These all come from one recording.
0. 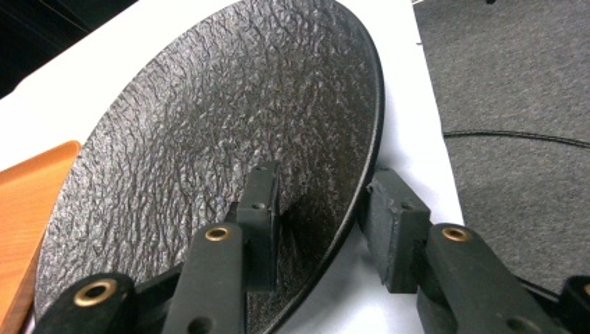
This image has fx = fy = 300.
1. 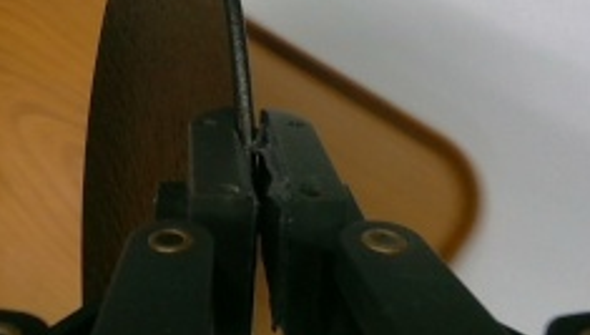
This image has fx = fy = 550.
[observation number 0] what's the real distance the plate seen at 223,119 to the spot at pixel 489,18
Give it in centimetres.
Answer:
Approx. 102.6 cm
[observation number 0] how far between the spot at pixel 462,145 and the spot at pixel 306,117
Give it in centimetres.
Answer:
Approx. 76.7 cm
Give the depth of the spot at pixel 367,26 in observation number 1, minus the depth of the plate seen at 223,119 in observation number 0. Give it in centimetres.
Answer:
12.5 cm
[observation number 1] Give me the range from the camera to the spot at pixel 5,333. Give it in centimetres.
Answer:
Approx. 5.7 cm
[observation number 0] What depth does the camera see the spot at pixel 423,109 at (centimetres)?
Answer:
Approx. 12.0 cm
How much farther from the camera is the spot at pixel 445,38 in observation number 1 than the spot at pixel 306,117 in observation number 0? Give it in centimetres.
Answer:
16.9 cm
